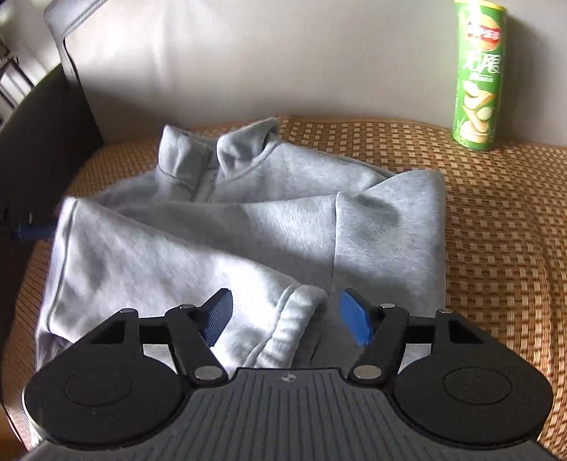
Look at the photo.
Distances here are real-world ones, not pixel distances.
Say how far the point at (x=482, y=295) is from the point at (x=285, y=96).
I'd say 37.3cm.
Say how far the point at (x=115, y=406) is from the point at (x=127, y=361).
I'd say 1.7cm.
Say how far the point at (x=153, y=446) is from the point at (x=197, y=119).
I'd say 51.0cm.
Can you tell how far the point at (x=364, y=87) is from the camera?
That's 33.3cm.
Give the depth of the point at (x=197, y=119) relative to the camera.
About 45.7cm from the camera.
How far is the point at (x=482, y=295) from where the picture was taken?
Roughly 18.6cm from the viewpoint.
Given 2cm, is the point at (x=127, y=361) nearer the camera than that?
no
